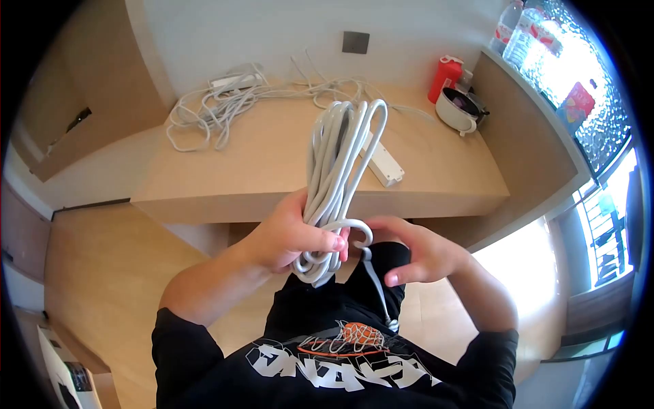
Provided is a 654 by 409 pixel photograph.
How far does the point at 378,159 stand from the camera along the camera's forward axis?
44.2 cm

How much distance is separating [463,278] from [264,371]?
0.30m

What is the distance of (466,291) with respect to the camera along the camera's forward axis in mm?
251

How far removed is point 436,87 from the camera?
1.881ft

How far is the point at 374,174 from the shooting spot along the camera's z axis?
0.45 meters

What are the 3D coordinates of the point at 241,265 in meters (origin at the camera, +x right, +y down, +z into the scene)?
(-0.087, 0.052, 0.214)

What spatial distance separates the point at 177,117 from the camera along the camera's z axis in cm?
46.9

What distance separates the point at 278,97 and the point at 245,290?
55.6cm

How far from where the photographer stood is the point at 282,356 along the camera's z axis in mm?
244

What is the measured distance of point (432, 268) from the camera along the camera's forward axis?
0.746 feet

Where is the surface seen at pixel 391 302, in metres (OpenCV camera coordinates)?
(0.202, 0.241, 0.540)

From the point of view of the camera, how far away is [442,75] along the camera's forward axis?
20.39 inches

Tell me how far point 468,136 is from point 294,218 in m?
0.69

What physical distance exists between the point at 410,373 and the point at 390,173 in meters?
0.38

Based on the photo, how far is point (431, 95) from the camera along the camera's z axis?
0.61m

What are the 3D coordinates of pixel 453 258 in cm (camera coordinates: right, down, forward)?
(17.2, 5.3, 23.0)
